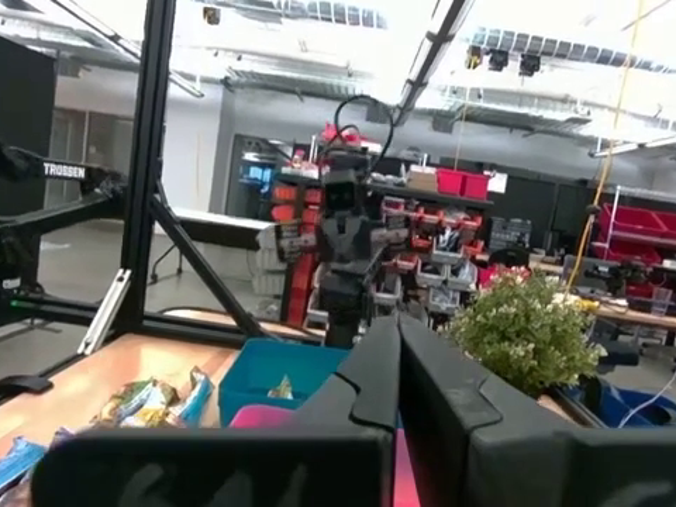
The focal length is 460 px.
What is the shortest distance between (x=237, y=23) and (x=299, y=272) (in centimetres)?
295.1

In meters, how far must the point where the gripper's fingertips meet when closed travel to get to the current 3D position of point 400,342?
0.02

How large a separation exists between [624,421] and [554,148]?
3.10m

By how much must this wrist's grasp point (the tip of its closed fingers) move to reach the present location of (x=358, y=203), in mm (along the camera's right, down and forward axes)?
(15, -88, 527)

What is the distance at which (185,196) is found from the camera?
15.631ft

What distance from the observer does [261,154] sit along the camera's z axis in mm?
4801

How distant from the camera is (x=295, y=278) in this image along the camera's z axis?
2.74m

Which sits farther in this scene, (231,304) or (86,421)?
(231,304)

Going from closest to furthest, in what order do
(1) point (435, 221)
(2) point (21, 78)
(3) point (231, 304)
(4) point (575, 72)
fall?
(3) point (231, 304) < (1) point (435, 221) < (2) point (21, 78) < (4) point (575, 72)

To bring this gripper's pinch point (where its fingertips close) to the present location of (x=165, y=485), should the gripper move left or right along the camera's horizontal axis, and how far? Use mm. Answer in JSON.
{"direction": "left", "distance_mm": 27}

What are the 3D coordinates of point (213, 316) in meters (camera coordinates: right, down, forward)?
(-0.235, 0.119, 0.871)

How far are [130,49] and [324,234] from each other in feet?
15.55

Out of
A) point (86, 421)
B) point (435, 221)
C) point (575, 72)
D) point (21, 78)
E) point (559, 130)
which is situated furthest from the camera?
point (559, 130)

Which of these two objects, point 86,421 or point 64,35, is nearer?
point 86,421

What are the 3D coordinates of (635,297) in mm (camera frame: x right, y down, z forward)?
(1704, 254, 2553)

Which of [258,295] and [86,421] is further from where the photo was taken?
[258,295]

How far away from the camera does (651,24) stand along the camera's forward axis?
134.89 inches

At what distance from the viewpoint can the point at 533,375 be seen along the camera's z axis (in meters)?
0.54

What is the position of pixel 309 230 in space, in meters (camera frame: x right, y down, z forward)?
(-0.039, -0.032, 0.627)

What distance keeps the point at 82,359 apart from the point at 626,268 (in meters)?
2.98

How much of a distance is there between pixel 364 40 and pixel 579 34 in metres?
1.82

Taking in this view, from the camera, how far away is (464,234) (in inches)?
89.17

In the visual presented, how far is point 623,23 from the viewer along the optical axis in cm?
350.6

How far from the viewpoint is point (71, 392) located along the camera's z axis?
0.55 m

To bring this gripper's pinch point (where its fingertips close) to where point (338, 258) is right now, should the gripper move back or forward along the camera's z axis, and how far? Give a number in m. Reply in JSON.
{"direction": "forward", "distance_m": 0.473}

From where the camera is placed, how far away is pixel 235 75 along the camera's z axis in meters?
4.81

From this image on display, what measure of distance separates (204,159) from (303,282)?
2.66m
